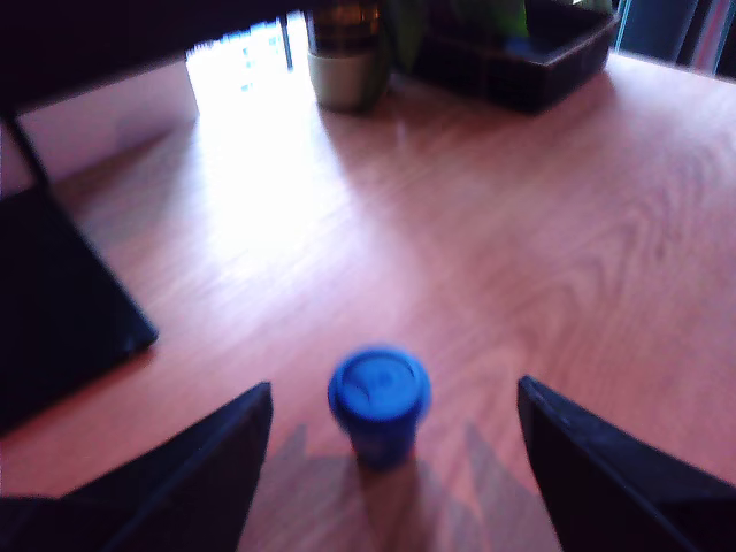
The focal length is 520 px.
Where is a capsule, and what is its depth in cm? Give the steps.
Pixel: (381, 404)
Edge pixels: (342, 428), (429, 380)
Size in the image = sqrt((429 - 342)^2 + (428 - 380)^2) = 99 px
Actual size ≈ 3.4 cm
Depth = focal length * actual size / size in the image = 520 * 3.4 / 99 = 17.9 cm
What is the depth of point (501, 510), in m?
0.189
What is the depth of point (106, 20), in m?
0.206
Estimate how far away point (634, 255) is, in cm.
27.9
